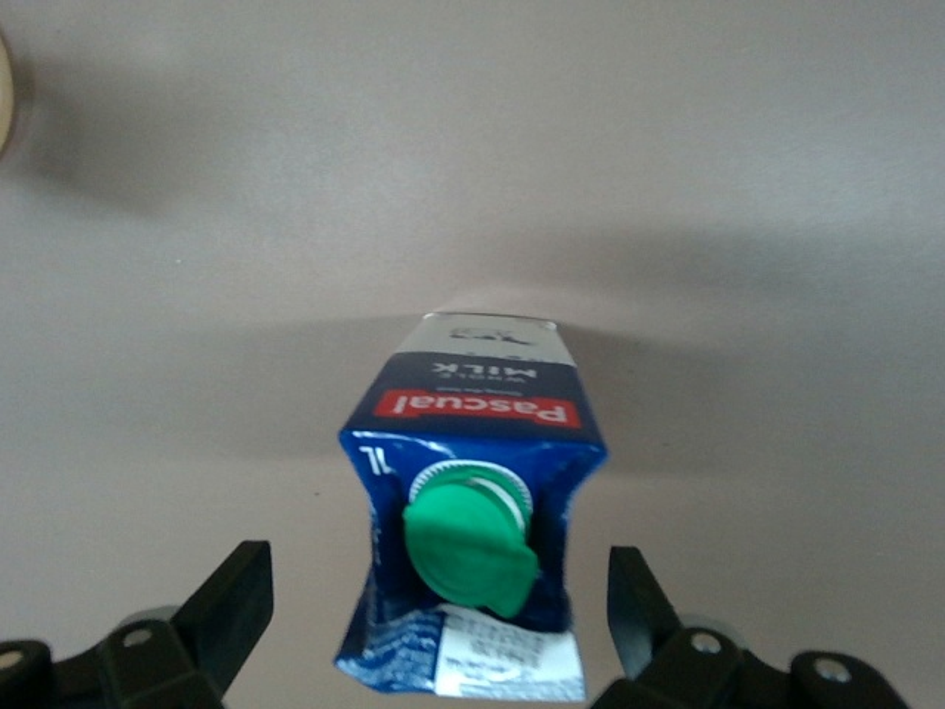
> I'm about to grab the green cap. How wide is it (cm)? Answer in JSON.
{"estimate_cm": 2.9}
